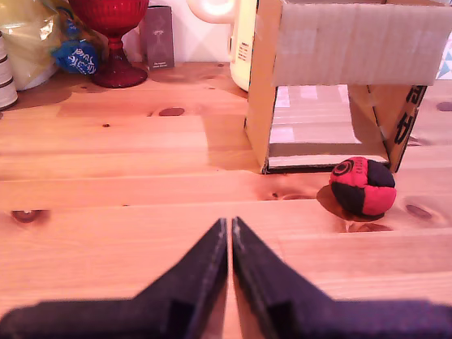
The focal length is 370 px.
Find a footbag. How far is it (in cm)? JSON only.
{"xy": [364, 186], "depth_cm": 32.4}
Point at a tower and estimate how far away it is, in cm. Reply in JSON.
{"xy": [342, 72], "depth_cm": 33.6}
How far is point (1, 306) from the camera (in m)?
0.26
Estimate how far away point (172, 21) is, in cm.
66.3
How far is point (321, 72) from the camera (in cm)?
33.5
